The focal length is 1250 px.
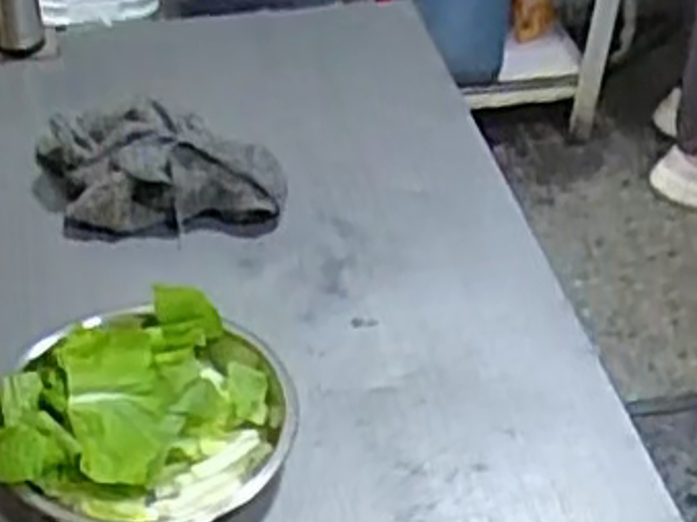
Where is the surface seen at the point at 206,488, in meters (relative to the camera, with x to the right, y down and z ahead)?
(-0.068, 0.109, 0.590)

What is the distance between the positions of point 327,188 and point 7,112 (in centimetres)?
24.2

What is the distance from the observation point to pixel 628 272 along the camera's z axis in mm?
1939

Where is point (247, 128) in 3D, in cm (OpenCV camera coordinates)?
(-6.4, -8.3, 78.9)

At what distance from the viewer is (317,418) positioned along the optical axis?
2.109 feet

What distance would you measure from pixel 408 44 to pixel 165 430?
0.44 metres

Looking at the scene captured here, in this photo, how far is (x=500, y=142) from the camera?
2.15 meters

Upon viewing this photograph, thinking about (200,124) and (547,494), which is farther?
(200,124)

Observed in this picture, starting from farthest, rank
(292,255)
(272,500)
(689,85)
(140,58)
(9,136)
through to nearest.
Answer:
1. (689,85)
2. (140,58)
3. (9,136)
4. (292,255)
5. (272,500)

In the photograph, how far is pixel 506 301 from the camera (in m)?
0.72

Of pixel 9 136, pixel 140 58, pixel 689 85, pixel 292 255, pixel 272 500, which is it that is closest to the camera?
pixel 272 500

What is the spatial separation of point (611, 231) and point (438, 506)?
56.87 inches

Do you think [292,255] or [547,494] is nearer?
[547,494]

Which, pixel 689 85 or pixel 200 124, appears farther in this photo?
pixel 689 85

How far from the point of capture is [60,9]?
6.218ft

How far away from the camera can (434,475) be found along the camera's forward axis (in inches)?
24.41

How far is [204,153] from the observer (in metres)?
0.76

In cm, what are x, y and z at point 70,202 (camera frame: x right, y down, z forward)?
(-17.1, -3.6, 76.2)

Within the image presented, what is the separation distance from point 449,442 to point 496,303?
0.371 ft

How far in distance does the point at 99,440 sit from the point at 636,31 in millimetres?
1967

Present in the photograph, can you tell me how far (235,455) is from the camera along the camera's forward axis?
60.9 cm

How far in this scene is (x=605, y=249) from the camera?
1.97m

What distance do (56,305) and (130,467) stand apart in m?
0.18
